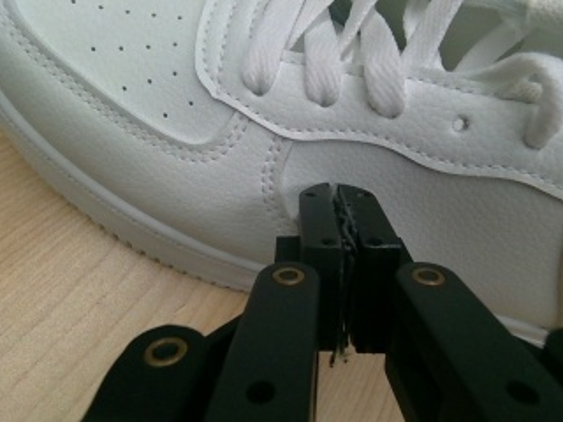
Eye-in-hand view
Can you tell how far the point at <64, 116> is from the camera in millimetres? No need to be exact. Use a full sentence. Relative to the camera, the point at <64, 116> sits at a depth of 108 mm.
What depth does the camera see the point at <303, 53> at in millimetres? No need to be exact. Use a full sentence. The point at <303, 53> lies at roughly 96 mm from the camera.
Of the point at <102, 152> and the point at <310, 78>, which one is farther from the camera? Use a full sentence. Between the point at <102, 152> and the point at <310, 78>, the one that lies farther from the camera is the point at <102, 152>.
What is the Euclidean distance between the point at <303, 53> and the point at <102, 152> in millimetres? No need to be exact. Use a full sentence. Measured in 3D, the distance from the point at <303, 53> to the point at <102, 152> is 65 mm.
what's the real distance the point at <437, 197> to the point at <310, 78>
[millimetres] No need to be exact. Use a full sentence. The distance from the point at <437, 197> to the point at <310, 78> is 45 mm.
How much distance separates the camera from the point at <470, 218> in millimetres? No need to be exact. Tell me briefly. The point at <470, 218> sits 98 mm from the camera.
What distance separates the point at <437, 197> from the camera in millimetres? No need to be exact. Use a full sentence. From the lens, the point at <437, 197> is about 98 mm away.
